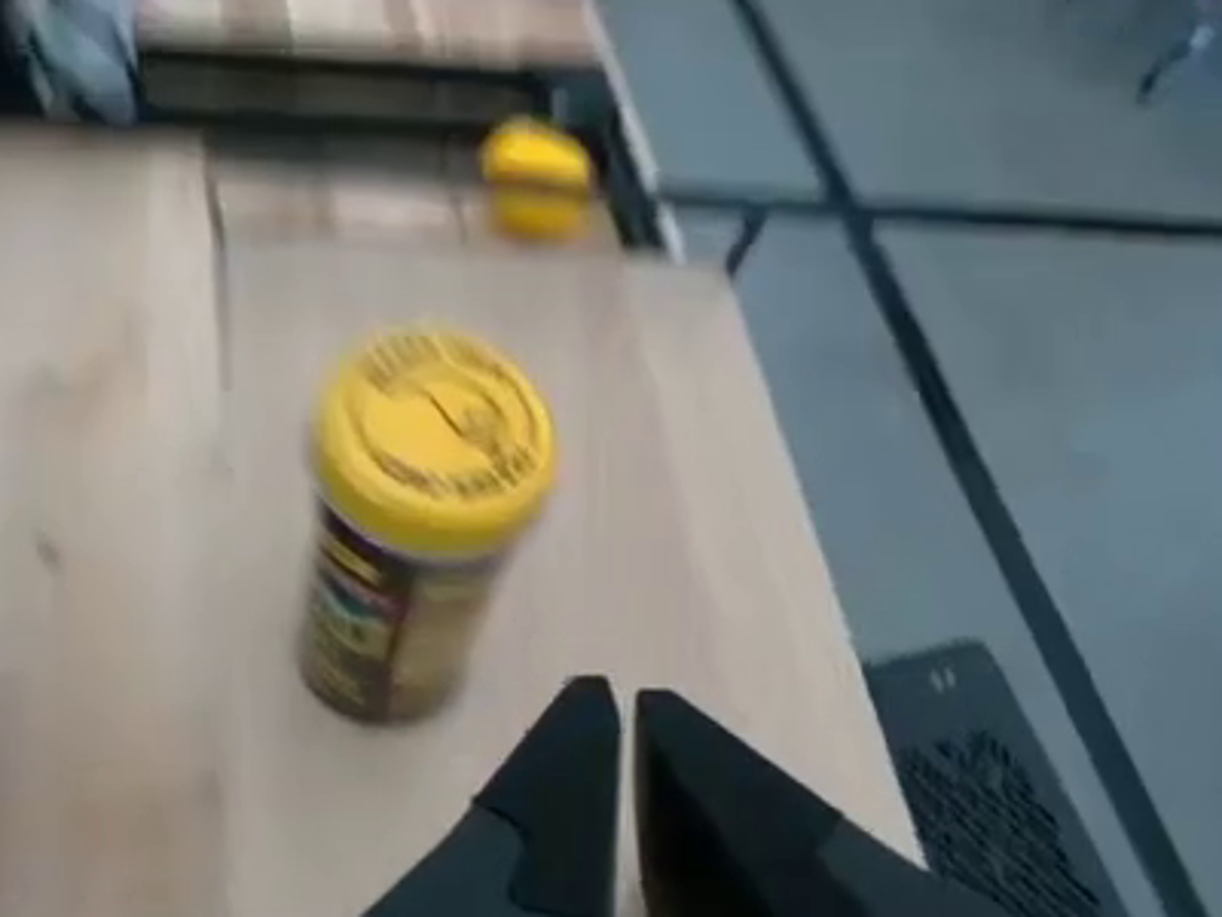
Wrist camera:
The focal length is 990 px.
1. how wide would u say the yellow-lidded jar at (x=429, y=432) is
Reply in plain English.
The yellow-lidded jar at (x=429, y=432) is roughly 0.040 m across.
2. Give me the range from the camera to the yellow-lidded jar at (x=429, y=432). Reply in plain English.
Looking through the camera, the yellow-lidded jar at (x=429, y=432) is about 0.190 m away.
